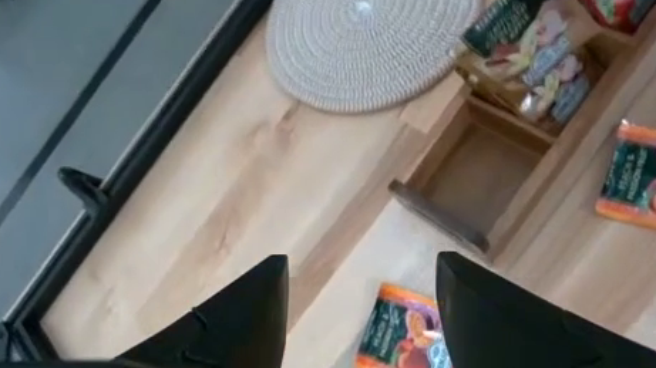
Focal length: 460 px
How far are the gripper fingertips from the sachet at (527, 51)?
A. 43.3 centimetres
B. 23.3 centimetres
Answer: B. 23.3 centimetres
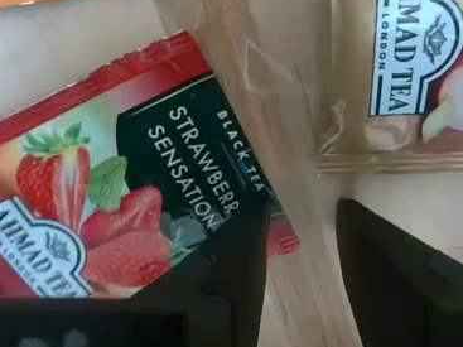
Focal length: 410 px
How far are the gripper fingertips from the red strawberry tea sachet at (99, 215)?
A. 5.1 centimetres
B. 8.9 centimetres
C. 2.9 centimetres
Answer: A. 5.1 centimetres
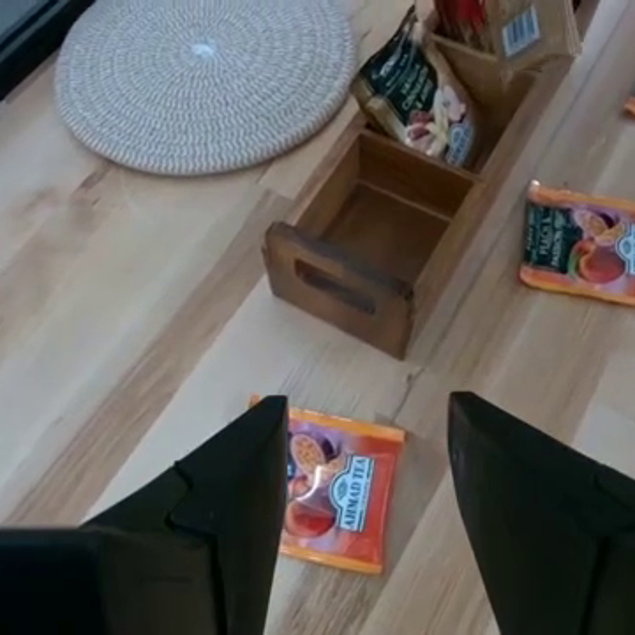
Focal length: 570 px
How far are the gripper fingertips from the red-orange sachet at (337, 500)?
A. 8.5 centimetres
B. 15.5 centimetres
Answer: B. 15.5 centimetres
